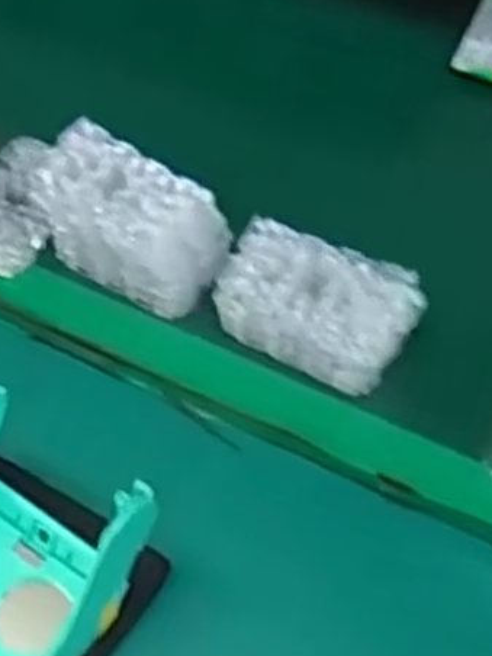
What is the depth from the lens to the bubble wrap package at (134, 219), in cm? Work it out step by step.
Opposite edges: (42, 172), (217, 275)
Physical span parallel to the image plane ≈ 8.1 cm
Span in pixels = √((217 - 42)² + (275 - 172)²) = 203 px
Focal length ≈ 1120 px
Distance = focal length · physical span / span in pixels = 1120 · 8.1 / 203 = 44.7 cm
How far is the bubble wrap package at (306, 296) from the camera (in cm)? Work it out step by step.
Opposite edges: (226, 258), (405, 344)
Physical span parallel to the image plane ≈ 7.6 cm
Span in pixels = √((405 - 226)² + (344 - 258)²) = 199 px
Distance = focal length · physical span / span in pixels = 1120 · 7.6 / 199 = 42.8 cm
